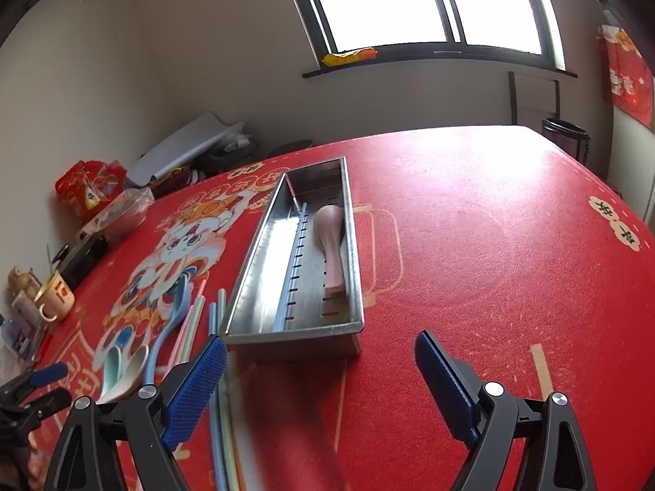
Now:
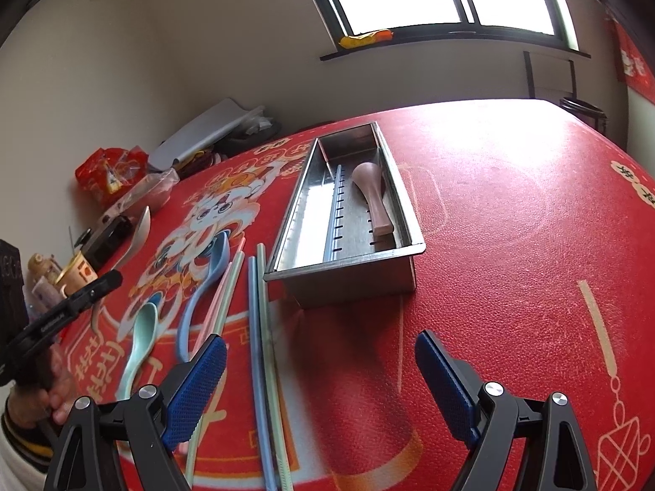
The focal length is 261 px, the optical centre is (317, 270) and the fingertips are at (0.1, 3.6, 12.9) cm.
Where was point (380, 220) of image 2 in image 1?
[333, 278]
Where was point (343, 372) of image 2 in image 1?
[288, 428]
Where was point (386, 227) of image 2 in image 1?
[338, 286]
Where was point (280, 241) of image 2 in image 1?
[235, 296]
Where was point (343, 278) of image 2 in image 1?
[290, 347]
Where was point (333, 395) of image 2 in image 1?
[279, 447]
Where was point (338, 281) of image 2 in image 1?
[286, 348]
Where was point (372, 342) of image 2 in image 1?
[315, 404]
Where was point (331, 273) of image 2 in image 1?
[279, 343]
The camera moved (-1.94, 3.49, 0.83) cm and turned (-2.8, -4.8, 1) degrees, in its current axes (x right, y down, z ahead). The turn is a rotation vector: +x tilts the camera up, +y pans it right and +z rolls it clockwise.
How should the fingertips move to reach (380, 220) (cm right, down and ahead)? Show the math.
In image 1: (333, 278)
Lens distortion: small
Without the rotation = (333, 278) rotated by (2.8, 4.8, -1) degrees = (355, 265)
Disparity in y = 265 - 220 = 45 px
Pixels from centre = 265 - 270 = -5 px
Depth = (focal length * move down - pixels from centre * move ahead) / disparity = (261 * 3.49 - (-5) * 0.83) / 45 = (910.89 - (-4.15)) / 45 = 915.04 / 45 = 20.3 cm
Right of the camera ≈ 5.1 cm
Down from the camera ≈ -4.0 cm
From the fingertips = (right, down, depth) - fingertips = (5.1, -4.0, 20.3) - (0.1, 3.6, 12.9) = (5.0, -7.6, 7.4) cm
If I closed now, would that point be between the fingertips? no
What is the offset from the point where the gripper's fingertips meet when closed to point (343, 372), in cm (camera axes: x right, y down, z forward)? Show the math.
In image 1: (288, 428)
Lens distortion: too large to triangulate
Depth by eye ≈ 14.1 cm
Right of the camera ≈ 1.5 cm
Down from the camera ≈ 5.9 cm
From the fingertips = (right, down, depth) - fingertips = (1.5, 5.9, 14.1) - (0.1, 3.6, 12.9) = (1.4, 2.3, 1.2) cm
If I closed now, would that point be between the fingertips? no
